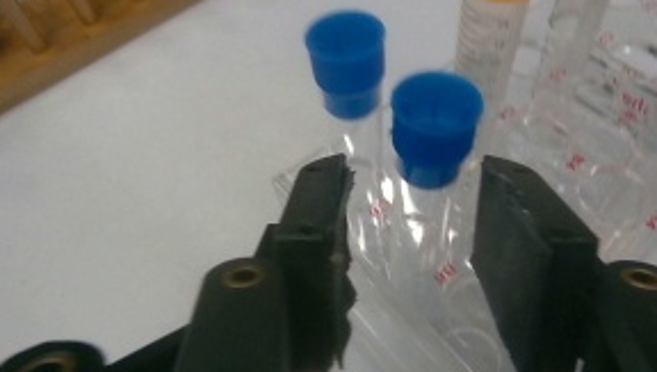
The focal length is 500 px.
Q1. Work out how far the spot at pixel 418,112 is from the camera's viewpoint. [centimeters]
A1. Approximately 8.1 centimeters.

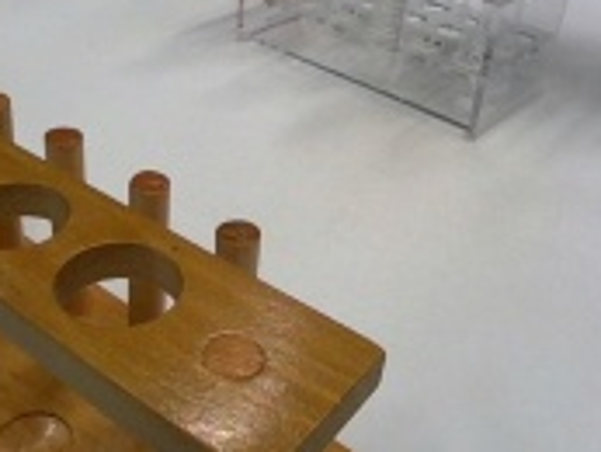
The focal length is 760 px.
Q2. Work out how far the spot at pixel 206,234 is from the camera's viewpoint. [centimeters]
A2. Approximately 28.4 centimeters.

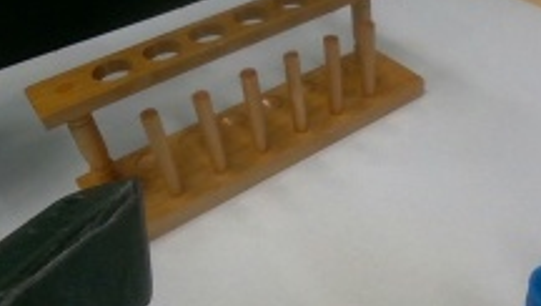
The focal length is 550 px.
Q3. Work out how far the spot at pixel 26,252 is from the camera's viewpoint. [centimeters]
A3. Approximately 6.9 centimeters.

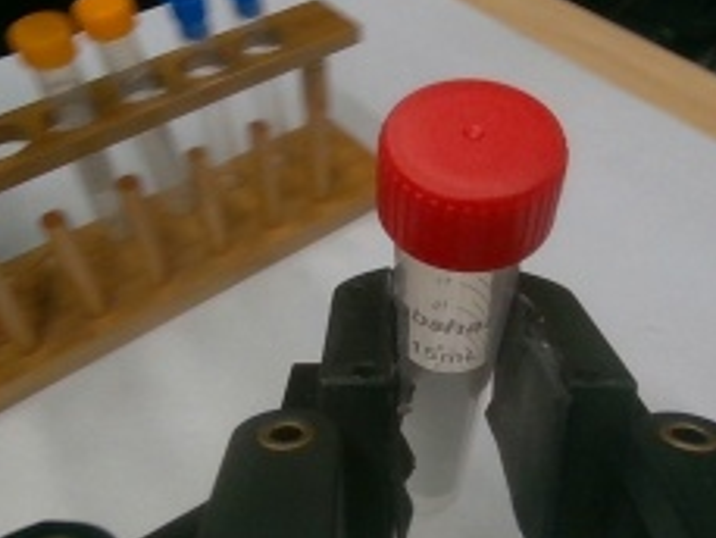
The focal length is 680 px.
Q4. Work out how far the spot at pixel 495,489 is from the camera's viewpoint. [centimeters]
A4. Approximately 25.6 centimeters.

